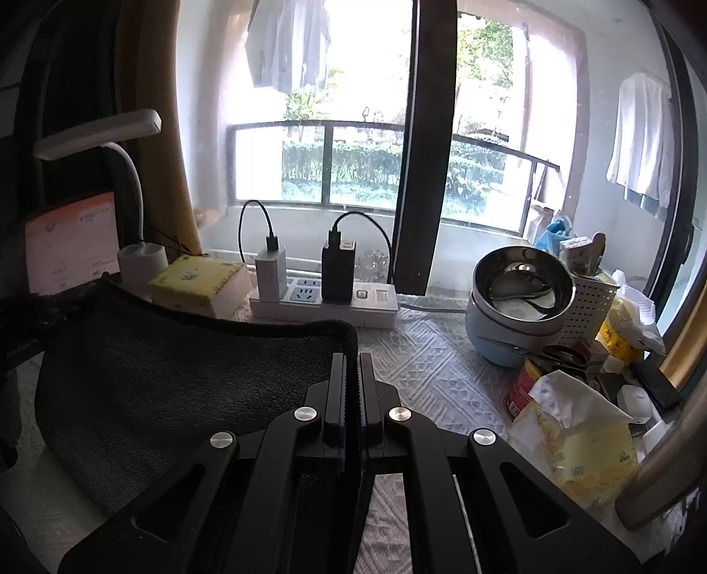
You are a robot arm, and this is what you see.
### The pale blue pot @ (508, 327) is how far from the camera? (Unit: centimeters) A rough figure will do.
22 centimetres.

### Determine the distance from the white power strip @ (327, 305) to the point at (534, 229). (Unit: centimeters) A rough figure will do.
197 centimetres.

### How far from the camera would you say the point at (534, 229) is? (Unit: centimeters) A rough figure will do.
165 centimetres.

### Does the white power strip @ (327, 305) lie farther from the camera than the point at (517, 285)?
Yes.

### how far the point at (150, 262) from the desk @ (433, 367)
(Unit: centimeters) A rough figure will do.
42 centimetres.

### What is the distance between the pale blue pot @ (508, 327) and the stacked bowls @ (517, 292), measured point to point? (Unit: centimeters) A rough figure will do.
6 centimetres.

